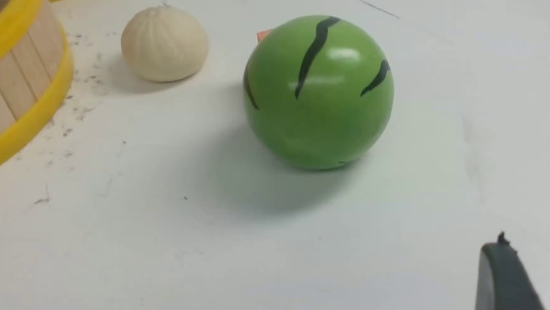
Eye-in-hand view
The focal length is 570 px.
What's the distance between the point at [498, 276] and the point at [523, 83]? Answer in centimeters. 26.8
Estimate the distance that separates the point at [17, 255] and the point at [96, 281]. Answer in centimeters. 4.5
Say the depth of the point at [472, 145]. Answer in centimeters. 29.7
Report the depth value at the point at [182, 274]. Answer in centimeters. 26.3
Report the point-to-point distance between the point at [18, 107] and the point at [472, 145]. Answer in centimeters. 24.9
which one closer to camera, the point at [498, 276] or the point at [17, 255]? point at [498, 276]
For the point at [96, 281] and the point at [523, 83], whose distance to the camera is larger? point at [523, 83]
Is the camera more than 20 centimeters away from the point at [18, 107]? Yes.
